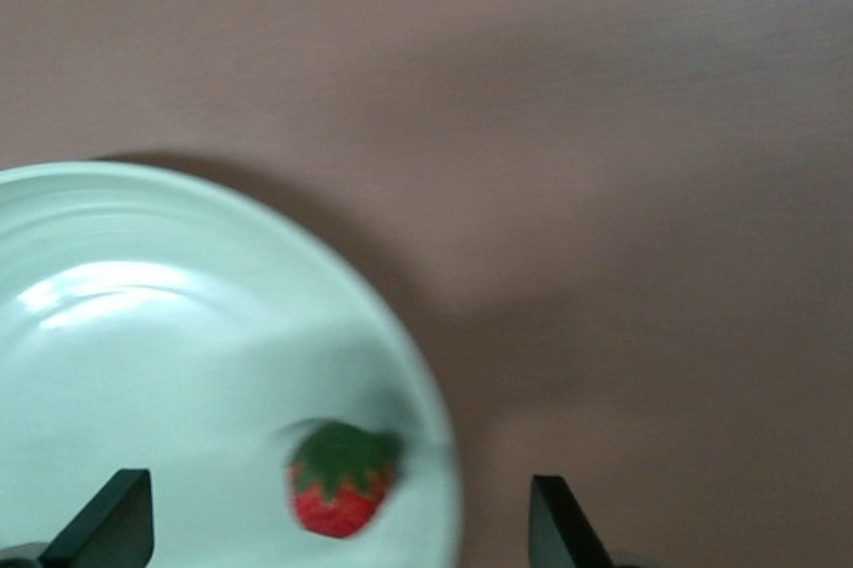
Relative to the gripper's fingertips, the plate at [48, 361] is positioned 9 cm to the left, 3 cm up and 4 cm forward.
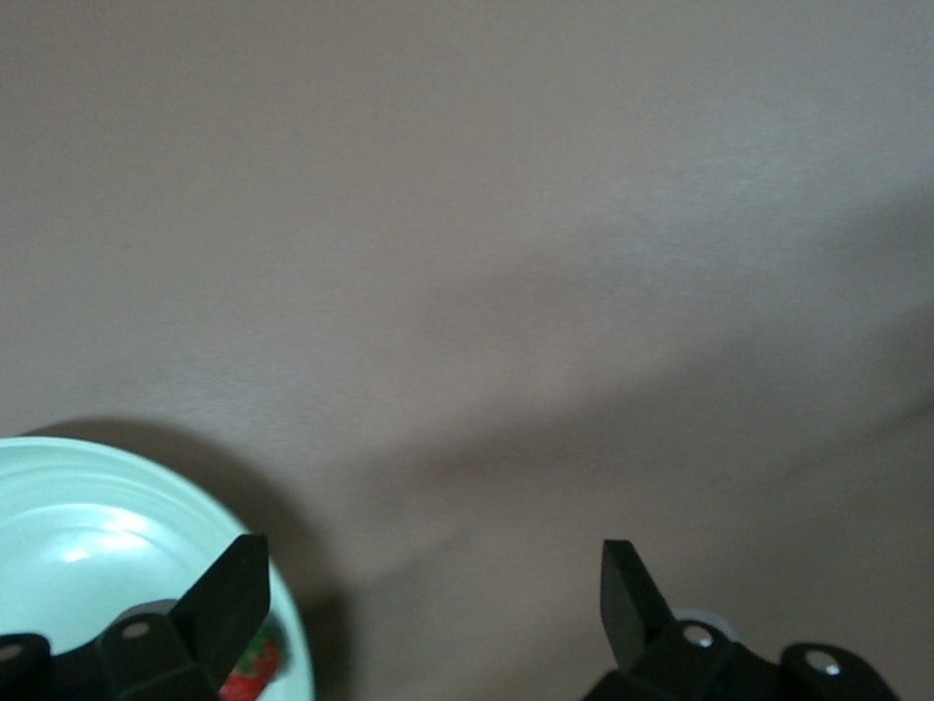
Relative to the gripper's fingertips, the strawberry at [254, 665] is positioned 7 cm to the left, 5 cm down and 3 cm forward.
